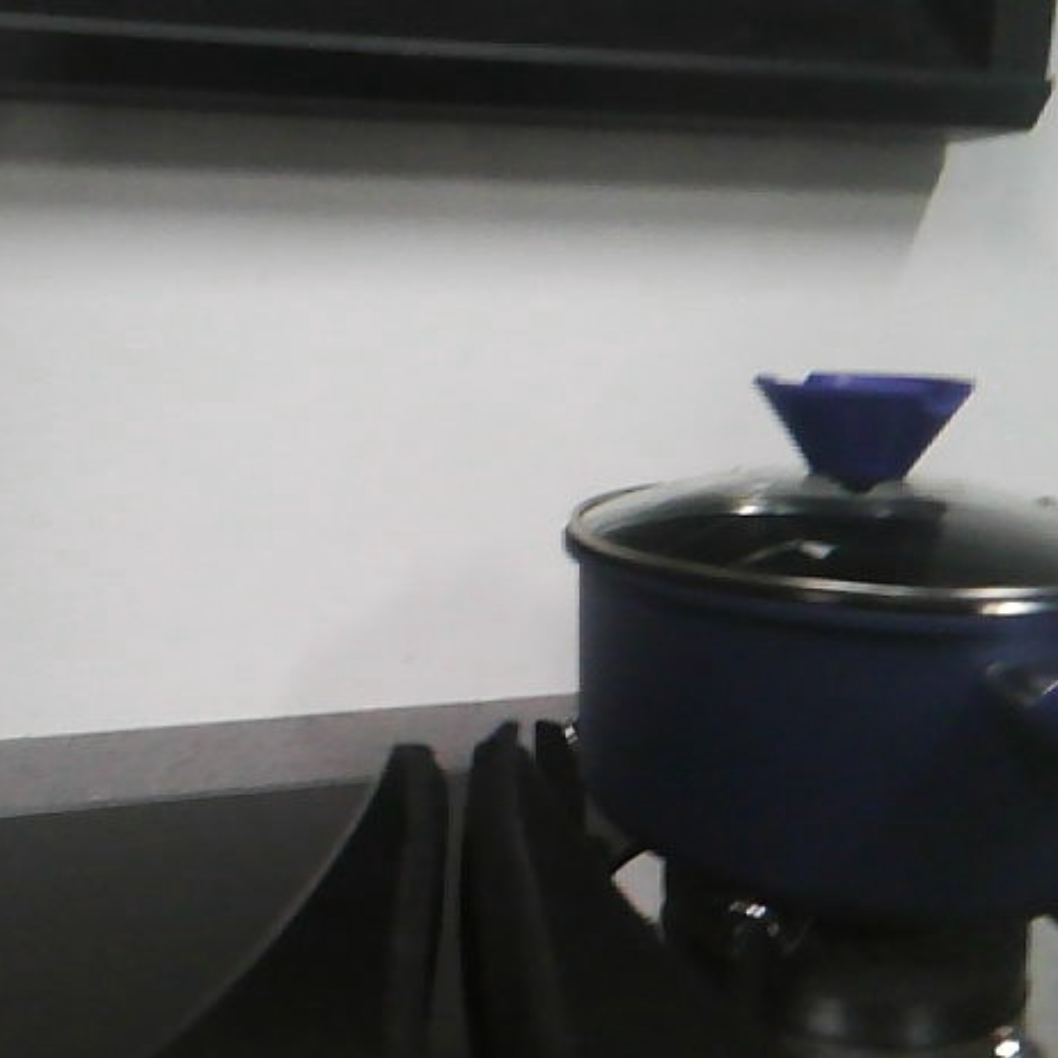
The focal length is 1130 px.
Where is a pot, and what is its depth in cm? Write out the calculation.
Location: (880, 697)
Edges: (871, 377), (884, 922)
Apparent size = sqrt((884 - 871)**2 + (922 - 377)**2) = 545 px
Actual size ~ 13.9 cm
Depth = focal length * actual size / apparent size = 1130 * 13.9 / 545 = 28.8 cm
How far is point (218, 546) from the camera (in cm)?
56.0
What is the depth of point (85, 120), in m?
0.512
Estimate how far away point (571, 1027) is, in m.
0.068
